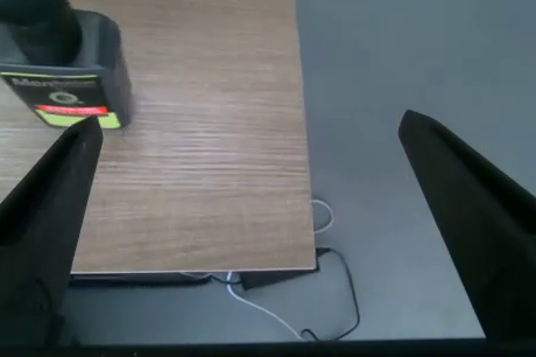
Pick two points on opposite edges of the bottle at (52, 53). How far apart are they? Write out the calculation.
True size ≈ 6.5 cm
Edges: (14, 91), (96, 12)
Size in the image = sqrt((96 - 14)^2 + (91 - 12)^2) = 114 px
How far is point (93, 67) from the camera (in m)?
0.203
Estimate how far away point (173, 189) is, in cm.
28.8
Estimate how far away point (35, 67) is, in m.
0.195
